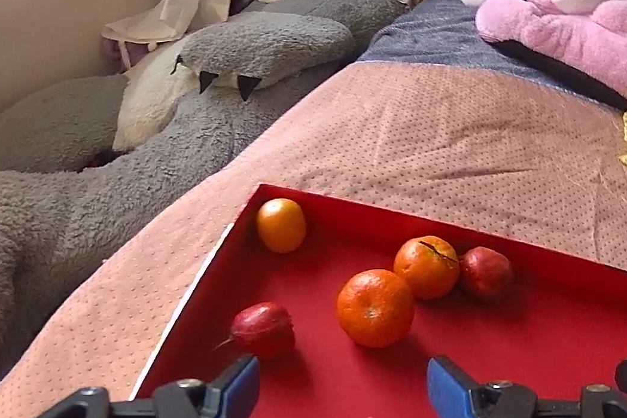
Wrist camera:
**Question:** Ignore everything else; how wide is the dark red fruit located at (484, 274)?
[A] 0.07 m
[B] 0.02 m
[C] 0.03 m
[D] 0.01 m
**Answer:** C

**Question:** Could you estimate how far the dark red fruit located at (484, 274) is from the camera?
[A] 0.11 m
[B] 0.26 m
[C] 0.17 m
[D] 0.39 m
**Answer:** B

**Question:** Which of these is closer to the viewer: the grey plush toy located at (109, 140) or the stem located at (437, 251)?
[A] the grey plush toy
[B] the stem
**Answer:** B

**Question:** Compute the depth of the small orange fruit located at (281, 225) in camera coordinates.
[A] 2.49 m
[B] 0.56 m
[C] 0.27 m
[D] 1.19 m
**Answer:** C

